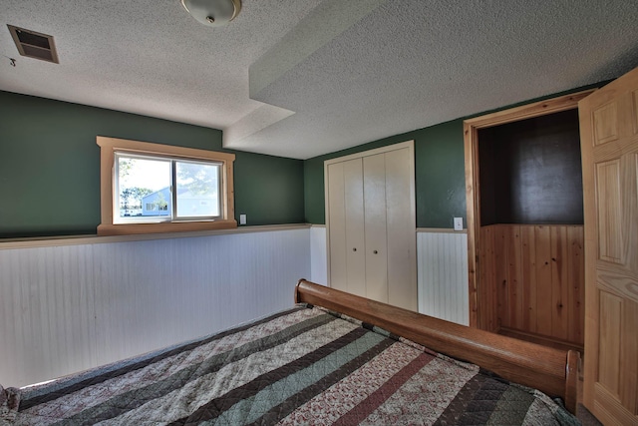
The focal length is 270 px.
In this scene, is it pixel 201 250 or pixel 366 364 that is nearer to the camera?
pixel 366 364

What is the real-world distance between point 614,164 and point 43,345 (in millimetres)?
3862

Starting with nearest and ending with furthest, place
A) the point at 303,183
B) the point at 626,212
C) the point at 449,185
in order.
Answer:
the point at 626,212 → the point at 449,185 → the point at 303,183

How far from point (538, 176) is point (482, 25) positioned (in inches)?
81.0

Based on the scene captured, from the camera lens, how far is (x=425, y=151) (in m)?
2.53

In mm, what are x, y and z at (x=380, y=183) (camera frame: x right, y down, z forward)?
(670, -327, 2924)

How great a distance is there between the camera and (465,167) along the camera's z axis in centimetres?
224

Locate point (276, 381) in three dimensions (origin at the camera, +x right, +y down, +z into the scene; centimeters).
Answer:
(-17, 68, 107)

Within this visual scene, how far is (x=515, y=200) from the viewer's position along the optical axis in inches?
105

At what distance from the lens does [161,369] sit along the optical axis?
3.81 ft

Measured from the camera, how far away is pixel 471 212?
2195mm

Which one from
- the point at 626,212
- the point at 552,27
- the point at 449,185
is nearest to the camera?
the point at 552,27

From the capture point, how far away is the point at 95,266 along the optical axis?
7.14ft

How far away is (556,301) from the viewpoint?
2.44 m

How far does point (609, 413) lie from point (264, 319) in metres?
1.98

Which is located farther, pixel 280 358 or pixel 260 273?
pixel 260 273

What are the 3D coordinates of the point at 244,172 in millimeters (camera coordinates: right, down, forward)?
(-908, -500, 3271)

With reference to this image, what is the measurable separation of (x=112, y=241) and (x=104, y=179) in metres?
0.54

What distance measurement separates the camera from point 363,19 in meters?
1.07

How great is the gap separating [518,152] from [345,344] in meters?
2.58

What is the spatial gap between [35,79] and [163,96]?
757 mm

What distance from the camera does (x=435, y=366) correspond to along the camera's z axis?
114cm

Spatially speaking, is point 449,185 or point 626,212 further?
point 449,185
